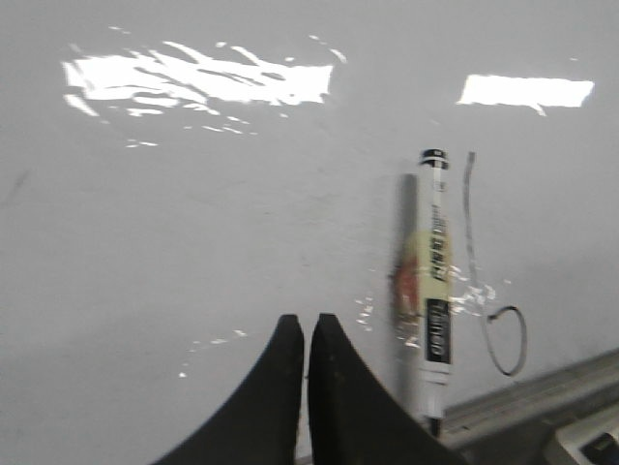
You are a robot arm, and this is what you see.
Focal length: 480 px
Operator: Estimate the camera's range to point [420, 136]. [millimetres] Answer in a sentence.
Robot: Point [420, 136] sits about 274 millimeters away.
Operator: What's the distance from my viewpoint to point [238, 365] in millimetres? Tell me briefly.
Robot: Approximately 194 millimeters.
Operator: Tell me whether point [565, 348] is closer to the camera than point [426, 273]. Return a boolean.
Robot: False
Operator: What's the 3D distance point [238, 365] to point [192, 101] in millimetres? Tell me briefly.
Robot: Close to 118 millimeters.
